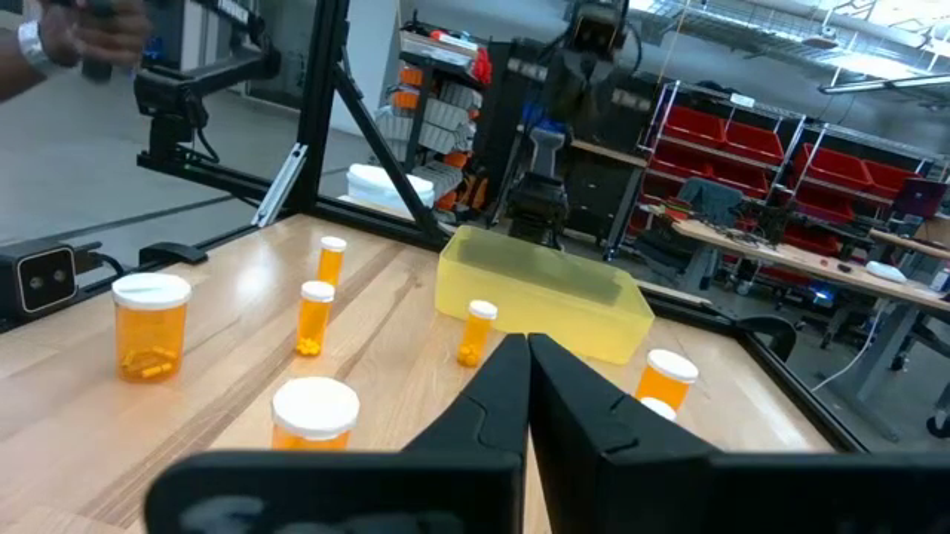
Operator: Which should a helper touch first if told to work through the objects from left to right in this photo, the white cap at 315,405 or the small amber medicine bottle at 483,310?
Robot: The white cap.
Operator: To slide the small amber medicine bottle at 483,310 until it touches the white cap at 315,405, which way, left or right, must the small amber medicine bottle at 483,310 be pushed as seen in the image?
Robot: Left.
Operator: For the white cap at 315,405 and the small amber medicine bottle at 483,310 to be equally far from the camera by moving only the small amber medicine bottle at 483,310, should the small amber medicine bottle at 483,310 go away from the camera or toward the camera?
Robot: Toward the camera.
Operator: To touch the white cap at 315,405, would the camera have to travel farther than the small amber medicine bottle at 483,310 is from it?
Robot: No.
